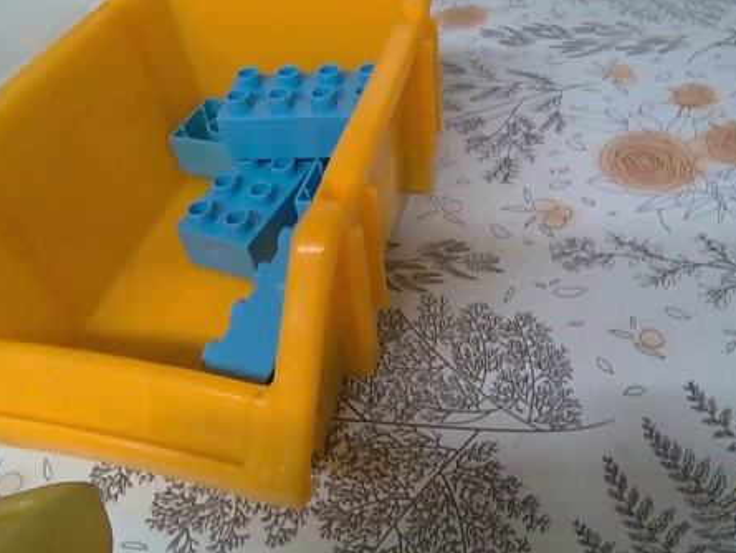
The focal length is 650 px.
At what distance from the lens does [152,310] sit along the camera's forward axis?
238 millimetres

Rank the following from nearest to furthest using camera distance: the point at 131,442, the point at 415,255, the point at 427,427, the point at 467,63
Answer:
the point at 131,442, the point at 427,427, the point at 415,255, the point at 467,63

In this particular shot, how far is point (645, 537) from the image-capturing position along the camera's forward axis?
0.540ft

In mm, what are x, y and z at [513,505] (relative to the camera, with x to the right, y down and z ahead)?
(40, 63, 176)

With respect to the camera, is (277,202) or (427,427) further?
(277,202)

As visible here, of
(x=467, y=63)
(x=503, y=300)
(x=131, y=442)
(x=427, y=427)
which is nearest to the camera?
(x=131, y=442)

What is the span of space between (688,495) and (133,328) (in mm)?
185

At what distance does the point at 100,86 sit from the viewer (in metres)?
0.234

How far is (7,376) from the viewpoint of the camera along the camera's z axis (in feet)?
0.580

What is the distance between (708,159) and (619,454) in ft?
0.474

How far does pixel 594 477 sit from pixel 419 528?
5.1 centimetres

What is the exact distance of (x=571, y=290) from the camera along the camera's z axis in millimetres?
223

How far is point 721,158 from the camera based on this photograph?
25.7 cm

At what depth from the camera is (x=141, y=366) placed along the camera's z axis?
16.8cm

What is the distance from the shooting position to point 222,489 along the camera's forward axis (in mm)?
163

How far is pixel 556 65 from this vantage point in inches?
12.63

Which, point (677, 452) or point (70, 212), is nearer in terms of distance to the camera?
point (677, 452)

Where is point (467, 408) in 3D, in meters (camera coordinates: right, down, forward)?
(0.031, 0.041, 0.198)

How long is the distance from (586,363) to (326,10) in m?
0.160

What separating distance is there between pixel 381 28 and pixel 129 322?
0.141 metres

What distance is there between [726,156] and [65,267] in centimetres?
25.8

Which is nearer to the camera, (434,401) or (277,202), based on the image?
(434,401)

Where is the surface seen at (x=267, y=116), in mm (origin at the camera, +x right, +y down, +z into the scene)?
(-36, -58, 237)
